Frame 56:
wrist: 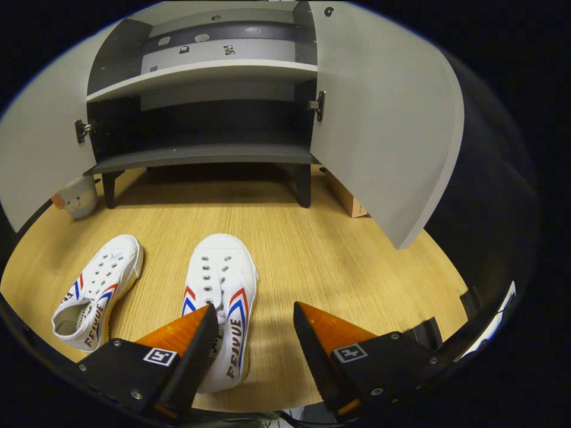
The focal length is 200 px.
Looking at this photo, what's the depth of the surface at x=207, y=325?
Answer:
The surface at x=207, y=325 appears at a camera distance of 10.1 cm.
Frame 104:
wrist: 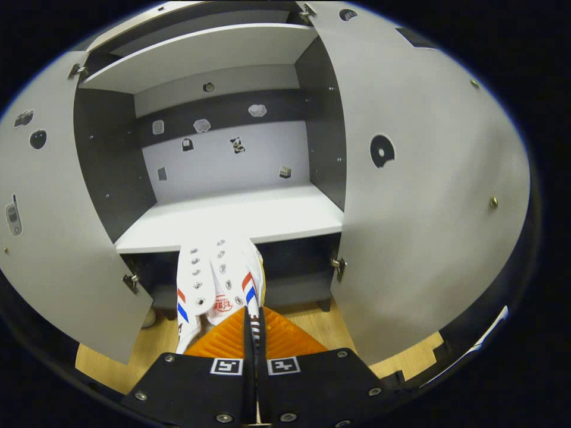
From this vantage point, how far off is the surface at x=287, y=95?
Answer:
From the lens, the surface at x=287, y=95 is about 44.4 cm away.
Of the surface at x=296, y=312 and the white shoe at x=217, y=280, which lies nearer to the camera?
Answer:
Looking at the surface at x=296, y=312 and the white shoe at x=217, y=280, what sits nearer the lens is the white shoe at x=217, y=280.
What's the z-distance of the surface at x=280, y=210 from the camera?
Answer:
Relative to the camera, the surface at x=280, y=210 sits at a depth of 41.2 cm.
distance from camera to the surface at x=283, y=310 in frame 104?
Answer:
The camera sees the surface at x=283, y=310 in frame 104 at a depth of 49.6 cm.
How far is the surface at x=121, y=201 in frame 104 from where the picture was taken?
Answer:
The camera sees the surface at x=121, y=201 in frame 104 at a depth of 33.1 cm.
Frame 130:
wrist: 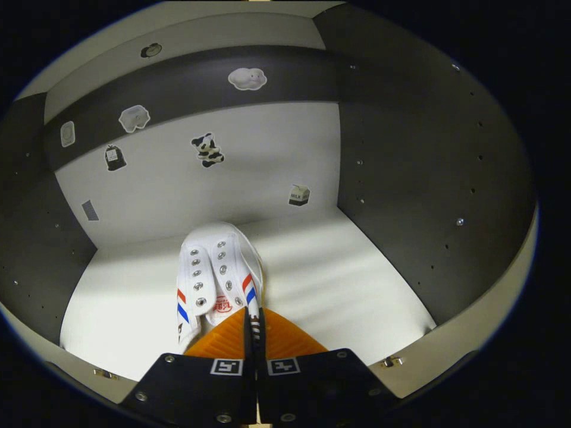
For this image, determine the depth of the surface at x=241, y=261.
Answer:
The surface at x=241, y=261 lies at roughly 18.3 cm from the camera.
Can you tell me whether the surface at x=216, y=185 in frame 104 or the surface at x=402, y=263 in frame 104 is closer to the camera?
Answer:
In the comparison between the surface at x=216, y=185 in frame 104 and the surface at x=402, y=263 in frame 104, the closer to the camera is the surface at x=402, y=263 in frame 104.
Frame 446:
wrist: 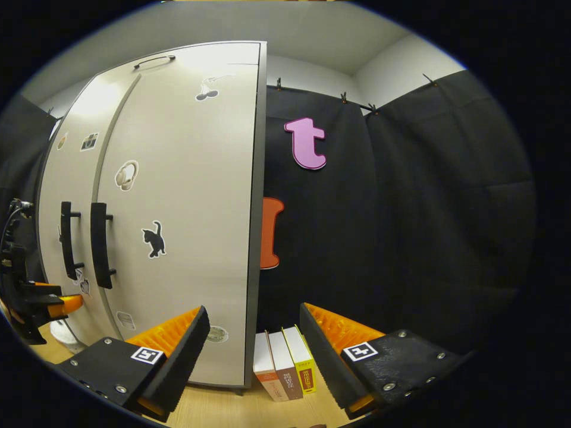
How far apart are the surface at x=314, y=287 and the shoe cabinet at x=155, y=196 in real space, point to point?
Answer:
The direct distance between the surface at x=314, y=287 and the shoe cabinet at x=155, y=196 works out to 82.4 cm.
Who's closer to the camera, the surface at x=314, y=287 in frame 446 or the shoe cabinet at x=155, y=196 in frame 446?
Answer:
From the camera's viewpoint, the closer of the surface at x=314, y=287 in frame 446 and the shoe cabinet at x=155, y=196 in frame 446 is the shoe cabinet at x=155, y=196 in frame 446.
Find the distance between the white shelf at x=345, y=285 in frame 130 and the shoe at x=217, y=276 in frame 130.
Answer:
The Euclidean distance from the white shelf at x=345, y=285 in frame 130 to the shoe at x=217, y=276 in frame 130 measures 14.5 cm.
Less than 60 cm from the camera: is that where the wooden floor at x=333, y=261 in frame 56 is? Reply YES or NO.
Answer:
YES
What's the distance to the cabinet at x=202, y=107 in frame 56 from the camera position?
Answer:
The camera depth at the cabinet at x=202, y=107 in frame 56 is 48.1 cm.
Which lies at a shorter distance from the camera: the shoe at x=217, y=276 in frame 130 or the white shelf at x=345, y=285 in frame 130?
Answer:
Of the shoe at x=217, y=276 in frame 130 and the white shelf at x=345, y=285 in frame 130, the one in front from the camera's view is the shoe.
